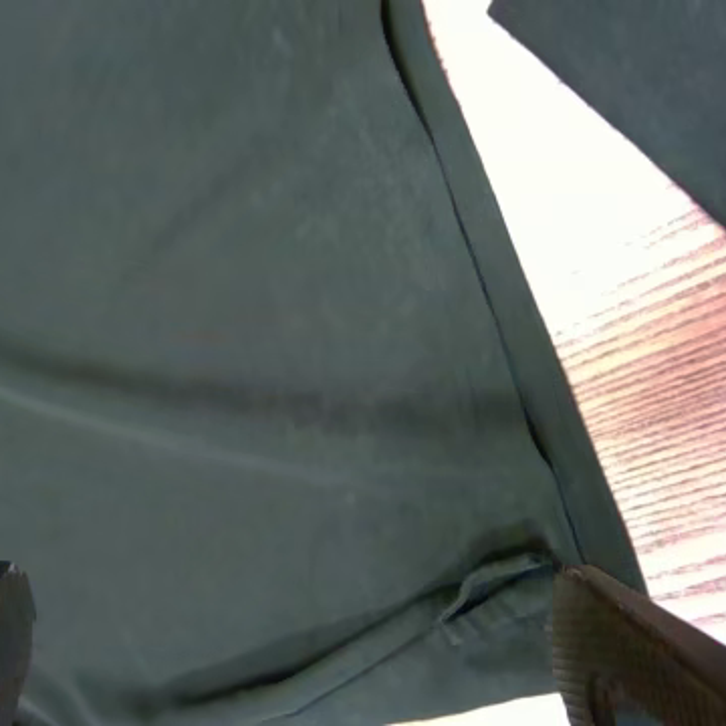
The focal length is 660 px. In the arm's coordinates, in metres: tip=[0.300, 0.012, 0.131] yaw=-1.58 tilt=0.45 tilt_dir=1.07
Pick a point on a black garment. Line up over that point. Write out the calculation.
Black garment: at (117, 343)
Where the gripper would land: (455, 381)
Error right in the picture ~ -0.143 m
Error up in the picture ~ 0.000 m
Picture right, in the arm's axes = (cos(yaw), sin(yaw)) = (cos(-1.58), sin(-1.58)) = (-0.009, -1.000)
Picture up, in the arm's axes = (-sin(yaw), cos(yaw)) = (1.000, -0.009)
Move = error right * picture right + error up * picture up = -0.143 * (-0.009, -1.000) + 0.000 * (1.000, -0.009) = (0.001, 0.143) m
New position = tip + move = (0.300, 0.012) + (0.001, 0.143) = (0.301, 0.155) m
Length of the move = sqrt(0.001**2 + 0.143**2) = 0.143 m
Already lined up (within 0.02 m)? 0.143 >= 0.02, so no
